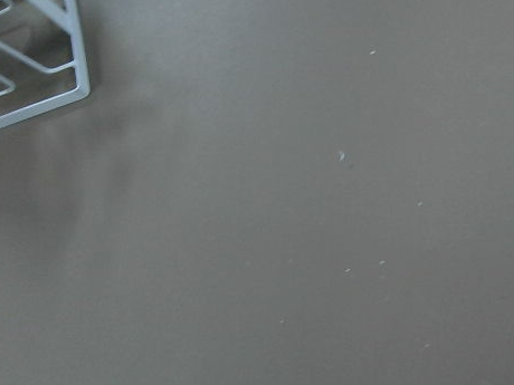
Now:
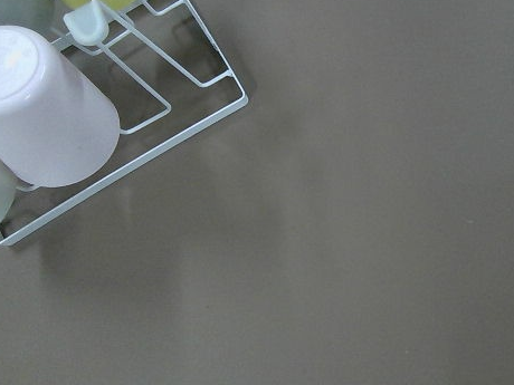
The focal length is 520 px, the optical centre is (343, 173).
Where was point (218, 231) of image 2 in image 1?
[22, 210]
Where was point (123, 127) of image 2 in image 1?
out of view
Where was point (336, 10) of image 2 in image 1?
[196, 22]
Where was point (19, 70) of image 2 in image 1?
out of view
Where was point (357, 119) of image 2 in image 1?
[177, 133]
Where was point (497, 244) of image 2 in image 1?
[267, 292]
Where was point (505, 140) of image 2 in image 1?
[311, 186]
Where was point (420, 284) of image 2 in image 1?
[179, 311]
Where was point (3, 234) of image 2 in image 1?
out of view
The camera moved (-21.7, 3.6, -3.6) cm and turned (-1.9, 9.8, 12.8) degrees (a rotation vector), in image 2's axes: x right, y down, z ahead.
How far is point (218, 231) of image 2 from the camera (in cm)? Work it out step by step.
In image 1: (22, 210)
Lens distortion: small
With the camera's turn undone = (22, 210) rotated by (1.9, -9.8, -12.8) degrees = (-97, 286)
Disparity in x = -97 - 218 = -315 px
Pixels from centre = -97 - 343 = -440 px
Depth = (focal length * move right - pixels from centre * move ahead) / disparity = (520 * (-21.7) - (-440) * (-3.6)) / (-315) = (-11284 - 1584) / (-315) = -12868 / (-315) = 40.9 cm
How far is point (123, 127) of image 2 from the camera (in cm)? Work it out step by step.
In image 1: out of view, so can't triangulate
Depth by eye ~ 42.2 cm
